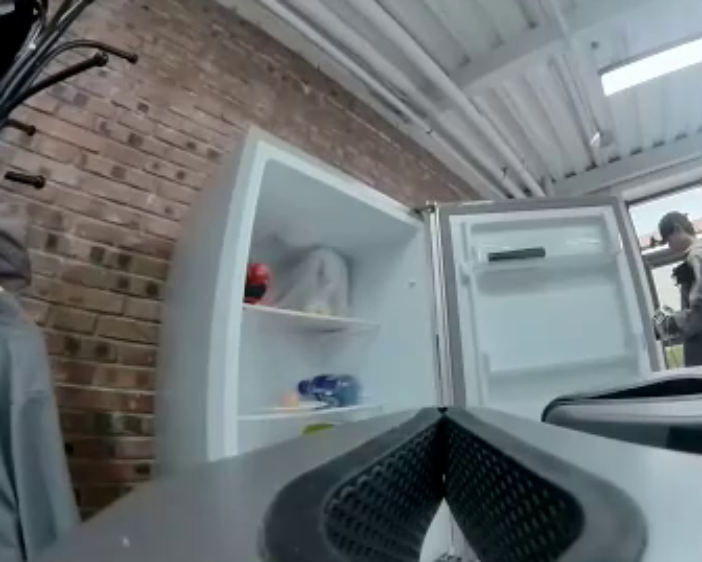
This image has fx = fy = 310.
How far into the scene is point 364,101, counting from the camera? Report lengths in millimeters. No need to be exact. Digits only. 1606
distance camera point 278,239
Report lengths in millimeters. No need to be exact. Digits only. 816
I want to know how far point 671,132 is from the camera. Report lengths in millimeters. No need to be exact. Digits only. 1708
